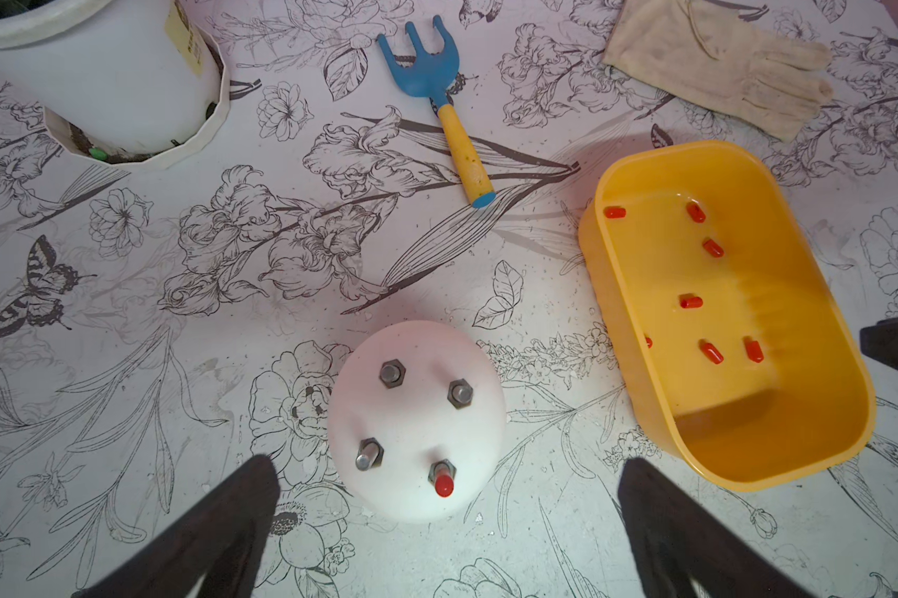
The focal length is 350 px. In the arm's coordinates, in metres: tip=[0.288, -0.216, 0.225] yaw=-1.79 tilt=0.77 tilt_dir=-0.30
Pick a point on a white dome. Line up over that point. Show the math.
White dome: pixel (416, 421)
Spot straight below the gripper: (435, 437)
Error right in the picture ≈ -0.010 m
Error up in the picture ≈ 0.008 m
Picture right, in the arm's axes = (cos(yaw), sin(yaw)) = (cos(-1.79), sin(-1.79)) = (-0.217, -0.976)
Picture up, in the arm's axes = (-sin(yaw), cos(yaw)) = (0.976, -0.217)
Move = error right · picture right + error up · picture up = -0.010 · (-0.217, -0.976) + 0.008 · (0.976, -0.217) = (0.010, 0.008) m
Goal = tip + move = (0.288, -0.216) + (0.010, 0.008) = (0.298, -0.208) m
Length of the move = √(0.010² + 0.008²) = 0.013 m
Lined up before the move (within 0.02 m)? 0.013 < 0.02, so yes
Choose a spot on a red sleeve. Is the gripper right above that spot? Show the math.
Red sleeve: pixel (443, 484)
Spot straight below the gripper: (435, 437)
Error right in the picture ≈ 0.004 m
Error up in the picture ≈ -0.018 m
Picture right, in the arm's axes = (cos(yaw), sin(yaw)) = (cos(-1.79), sin(-1.79)) = (-0.217, -0.976)
Picture up, in the arm's axes = (-sin(yaw), cos(yaw)) = (0.976, -0.217)
Move = error right · picture right + error up · picture up = 0.004 · (-0.217, -0.976) + (-0.018) · (0.976, -0.217) = (-0.018, 0.000) m
Goal = tip + move = (0.288, -0.216) + (-0.018, 0.000) = (0.270, -0.216) m
Length of the move = √((-0.018)² + 0.000²) = 0.018 m
Lined up (within 0.02 m)? 0.018 < 0.02, so yes
